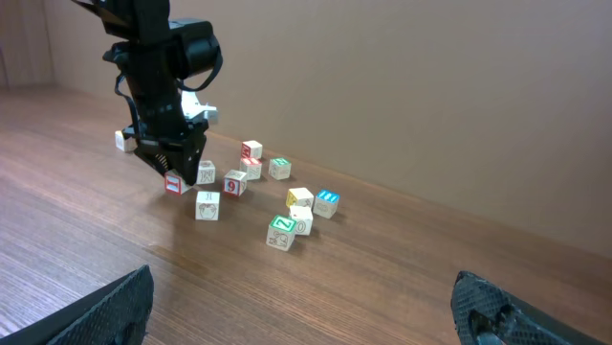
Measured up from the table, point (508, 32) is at 12 in.
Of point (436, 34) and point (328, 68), point (328, 68) is lower.
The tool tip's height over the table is 7 in.
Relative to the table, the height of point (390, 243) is 0 in.
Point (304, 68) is 7 in above the table.
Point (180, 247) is 0 in above the table.
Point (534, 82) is 10 in above the table.
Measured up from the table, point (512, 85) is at 9 in.
